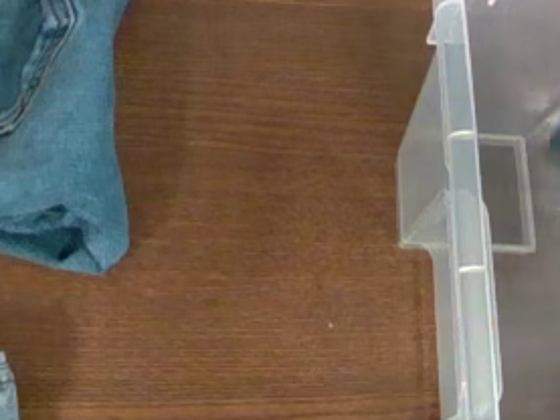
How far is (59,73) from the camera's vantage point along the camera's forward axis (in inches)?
12.70

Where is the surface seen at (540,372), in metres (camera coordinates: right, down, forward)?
(0.137, 0.086, 0.344)

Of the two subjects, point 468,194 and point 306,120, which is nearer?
point 468,194

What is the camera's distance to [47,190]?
0.978 ft

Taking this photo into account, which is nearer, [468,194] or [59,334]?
[468,194]

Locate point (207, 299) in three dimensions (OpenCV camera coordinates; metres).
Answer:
(-0.039, 0.048, 0.346)

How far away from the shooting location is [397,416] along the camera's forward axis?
1.096 feet

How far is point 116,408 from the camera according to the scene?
12.67 inches

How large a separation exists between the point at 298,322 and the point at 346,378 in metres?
0.04

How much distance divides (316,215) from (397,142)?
69mm

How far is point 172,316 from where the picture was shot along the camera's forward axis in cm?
34.2

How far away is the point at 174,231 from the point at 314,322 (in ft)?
0.30

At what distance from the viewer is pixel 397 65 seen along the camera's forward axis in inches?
16.16

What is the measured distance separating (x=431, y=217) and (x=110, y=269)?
0.17 m

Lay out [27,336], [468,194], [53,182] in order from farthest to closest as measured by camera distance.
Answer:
[27,336] > [53,182] > [468,194]

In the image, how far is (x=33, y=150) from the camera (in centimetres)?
30.1

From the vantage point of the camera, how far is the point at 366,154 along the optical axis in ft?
1.27

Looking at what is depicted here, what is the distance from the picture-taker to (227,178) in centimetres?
37.3

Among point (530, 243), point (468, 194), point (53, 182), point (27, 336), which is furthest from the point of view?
point (530, 243)

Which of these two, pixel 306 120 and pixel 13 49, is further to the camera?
pixel 306 120

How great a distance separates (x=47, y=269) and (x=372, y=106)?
209 mm

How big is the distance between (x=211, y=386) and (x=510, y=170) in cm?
21.0

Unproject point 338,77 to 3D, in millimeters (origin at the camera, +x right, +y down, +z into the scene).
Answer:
(35, -80, 404)
